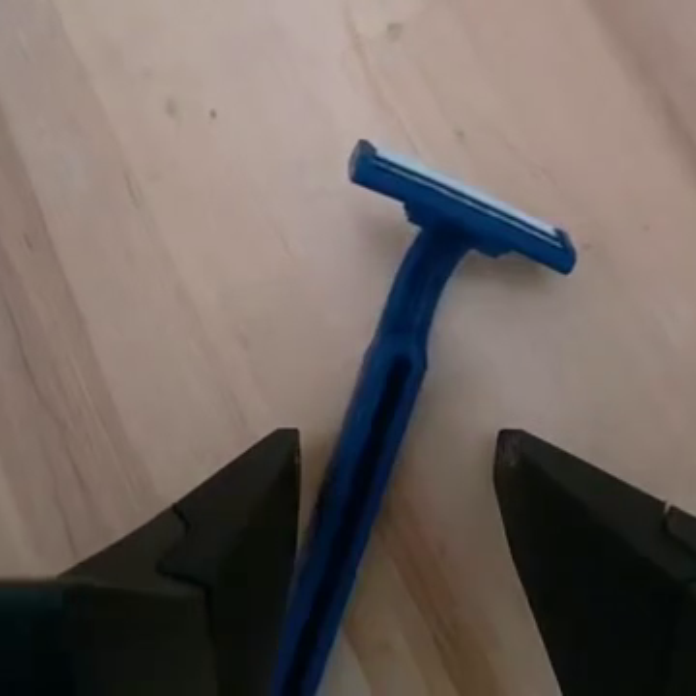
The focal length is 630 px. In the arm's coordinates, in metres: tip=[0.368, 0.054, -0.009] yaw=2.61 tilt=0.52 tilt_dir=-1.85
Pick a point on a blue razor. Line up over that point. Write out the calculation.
Blue razor: pixel (403, 368)
Going straight down, the gripper lands at: (403, 462)
Gap right in the picture: about 0.000 m
Gap up in the picture: about 0.016 m
Picture right, in the arm's axes = (cos(yaw), sin(yaw)) = (cos(2.61), sin(2.61)) = (-0.862, 0.507)
Picture up, in the arm's axes = (-sin(yaw), cos(yaw)) = (-0.507, -0.862)
Move = gap right * picture right + gap up * picture up = 0.000 * (-0.862, 0.507) + 0.016 * (-0.507, -0.862) = (-0.008, -0.014) m
Target = tip + move = (0.368, 0.054) + (-0.008, -0.014) = (0.360, 0.040) m
Length of the move = sqrt((-0.008)^2 + (-0.014)^2) = 0.016 m
Lined up before moving (within 0.02 m)? 0.016 < 0.02, so yes
